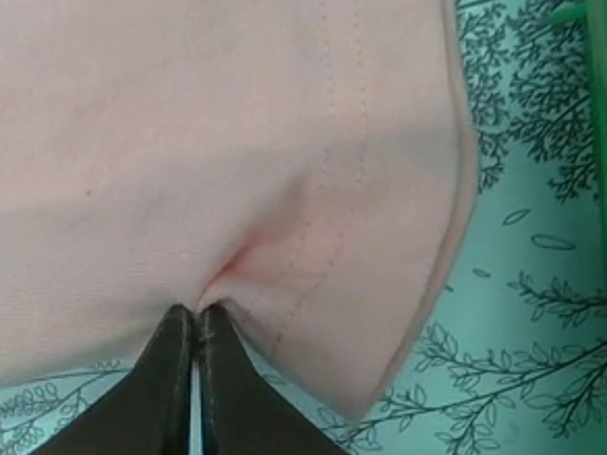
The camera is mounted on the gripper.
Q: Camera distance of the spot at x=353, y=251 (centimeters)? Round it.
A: Maybe 18 centimeters.
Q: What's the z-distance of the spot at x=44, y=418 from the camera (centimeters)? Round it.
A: It's roughly 19 centimeters from the lens.
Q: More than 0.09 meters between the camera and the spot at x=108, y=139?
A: yes
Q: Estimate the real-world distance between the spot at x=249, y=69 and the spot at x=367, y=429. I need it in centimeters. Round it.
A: Close to 9 centimeters.
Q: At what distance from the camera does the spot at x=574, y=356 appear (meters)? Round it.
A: The depth is 0.19 meters.
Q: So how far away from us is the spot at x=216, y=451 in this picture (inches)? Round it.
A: The depth is 3 inches.
